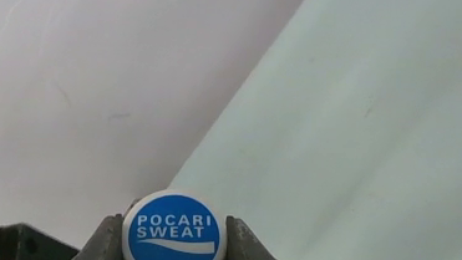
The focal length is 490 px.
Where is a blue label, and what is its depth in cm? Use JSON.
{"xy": [174, 233], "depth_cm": 12.8}
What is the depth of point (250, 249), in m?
0.113
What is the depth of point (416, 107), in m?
0.490
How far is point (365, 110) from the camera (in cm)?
54.2
